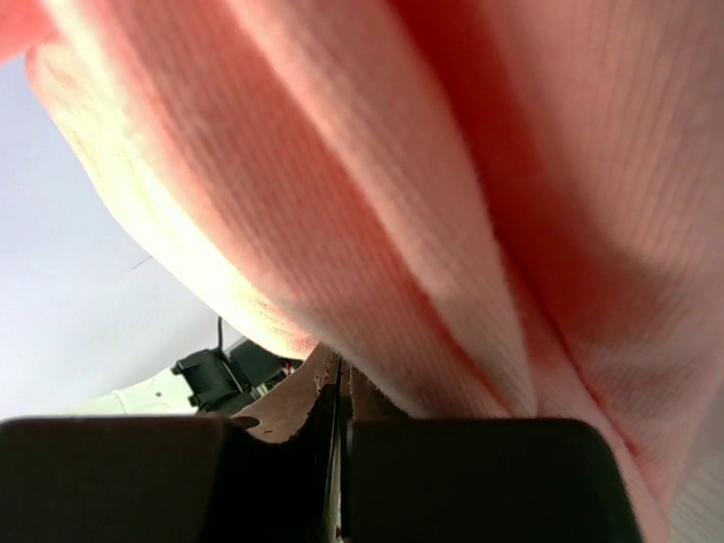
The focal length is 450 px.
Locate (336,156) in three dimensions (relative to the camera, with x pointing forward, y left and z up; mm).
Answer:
(67, 4, 17)

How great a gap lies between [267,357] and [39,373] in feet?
1.48

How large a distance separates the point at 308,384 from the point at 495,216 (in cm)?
5.0

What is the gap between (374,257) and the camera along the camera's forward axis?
72 mm

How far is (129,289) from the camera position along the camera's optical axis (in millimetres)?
774

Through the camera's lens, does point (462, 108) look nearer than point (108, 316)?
Yes

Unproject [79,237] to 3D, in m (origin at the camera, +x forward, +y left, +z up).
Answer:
(0.681, 0.429, 0.052)

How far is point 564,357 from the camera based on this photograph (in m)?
0.09

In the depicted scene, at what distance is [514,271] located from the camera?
3.40 inches

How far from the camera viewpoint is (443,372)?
8.0 centimetres

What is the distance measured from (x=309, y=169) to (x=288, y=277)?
1.7 centimetres

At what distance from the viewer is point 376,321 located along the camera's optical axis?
76 mm

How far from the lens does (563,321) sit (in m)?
0.09

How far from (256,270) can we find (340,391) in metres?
0.03

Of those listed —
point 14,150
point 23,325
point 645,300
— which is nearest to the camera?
point 645,300

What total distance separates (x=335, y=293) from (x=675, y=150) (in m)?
0.05

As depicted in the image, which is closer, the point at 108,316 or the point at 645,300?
the point at 645,300

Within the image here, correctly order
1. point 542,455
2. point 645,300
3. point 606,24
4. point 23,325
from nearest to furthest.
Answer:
point 542,455
point 606,24
point 645,300
point 23,325

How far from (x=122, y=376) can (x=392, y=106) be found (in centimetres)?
94.7

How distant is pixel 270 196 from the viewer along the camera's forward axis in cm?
6.7

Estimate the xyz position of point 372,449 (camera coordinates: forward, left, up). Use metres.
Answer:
(0.032, -0.001, -0.013)

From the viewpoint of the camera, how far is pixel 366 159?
65 millimetres
